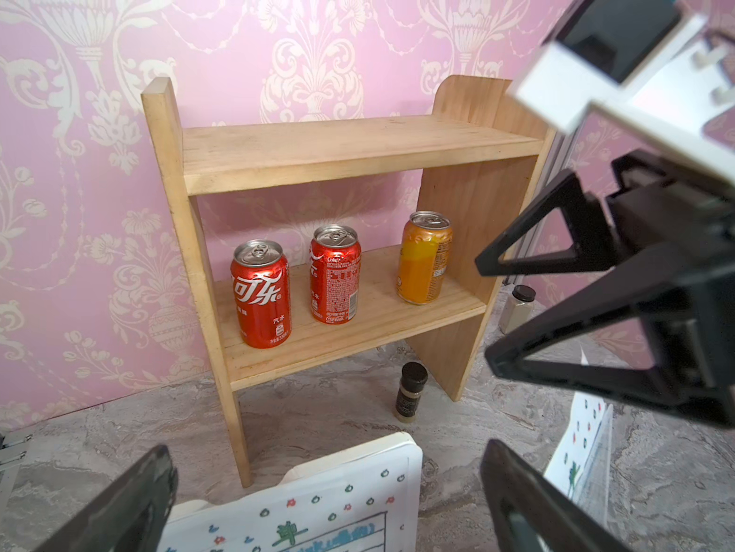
Q1. Does the end effector have to travel left to line up with the small black-lidded jar seen at (x=414, y=374)?
A1. Nope

Q2. If the end effector should aim straight at the rack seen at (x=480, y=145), what in-plane move is needed (m)? Number only. Use signs: + is right and down.
A2. (0.155, -0.054)

Q3. tool tip to the orange can seen at (x=427, y=238), distance please
Measure in m. Number only.
A3. 0.346

Q4. depth from camera for the rack
Measure in m. Number only.
A4. 0.322

Q5. From fingertips to the red cola can seen at (x=258, y=263), what's the distance (m)? Number only.
A5. 0.255

